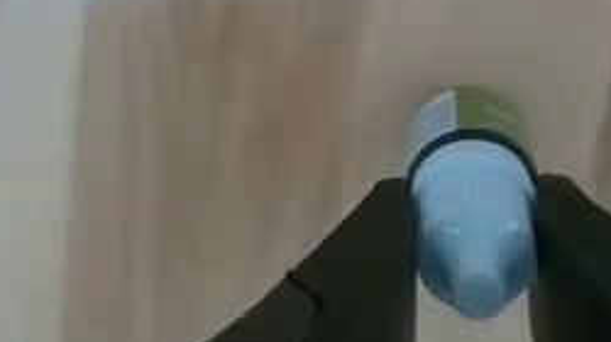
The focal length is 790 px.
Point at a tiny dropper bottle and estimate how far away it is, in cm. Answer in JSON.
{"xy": [472, 194], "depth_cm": 9.7}
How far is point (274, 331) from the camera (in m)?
0.065
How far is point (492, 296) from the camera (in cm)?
9.2
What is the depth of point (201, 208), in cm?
13.9
